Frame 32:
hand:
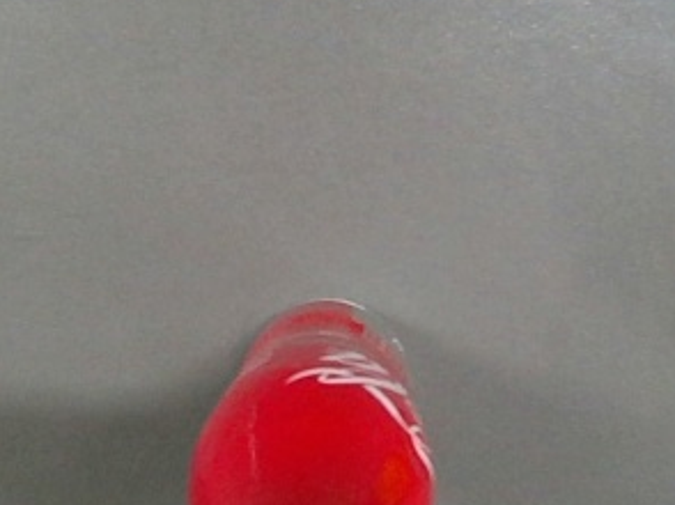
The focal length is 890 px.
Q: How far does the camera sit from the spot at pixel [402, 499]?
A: Estimated at 16.1 centimetres.
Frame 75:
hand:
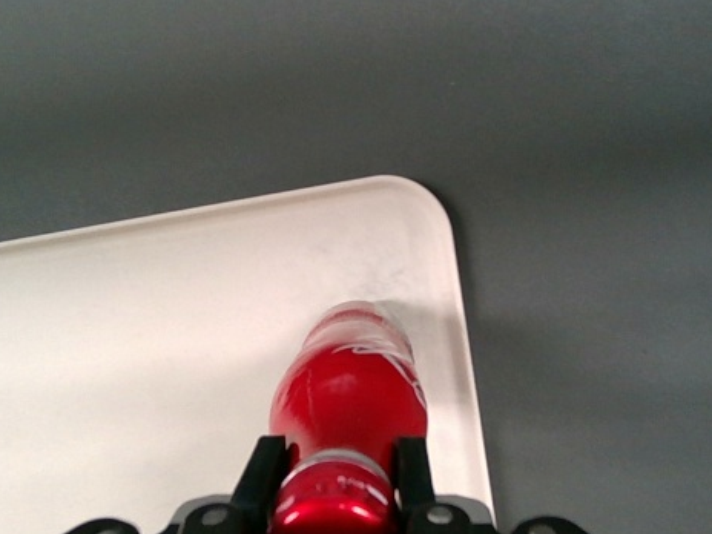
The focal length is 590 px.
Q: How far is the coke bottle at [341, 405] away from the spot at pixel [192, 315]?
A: About 19.2 centimetres apart.
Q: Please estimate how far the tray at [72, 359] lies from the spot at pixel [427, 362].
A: roughly 20.4 centimetres
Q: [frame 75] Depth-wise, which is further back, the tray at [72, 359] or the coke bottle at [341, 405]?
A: The tray is farther.
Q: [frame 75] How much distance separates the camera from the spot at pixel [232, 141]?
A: Depth: 33.1 centimetres.
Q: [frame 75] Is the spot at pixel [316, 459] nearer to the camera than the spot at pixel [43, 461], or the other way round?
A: It looks like the spot at pixel [316, 459] is nearer.
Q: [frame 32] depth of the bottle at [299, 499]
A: Looks like 14.6 centimetres.
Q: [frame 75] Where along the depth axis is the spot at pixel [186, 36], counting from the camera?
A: Approximately 33.4 centimetres.
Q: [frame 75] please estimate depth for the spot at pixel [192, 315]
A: Looks like 33.4 centimetres.
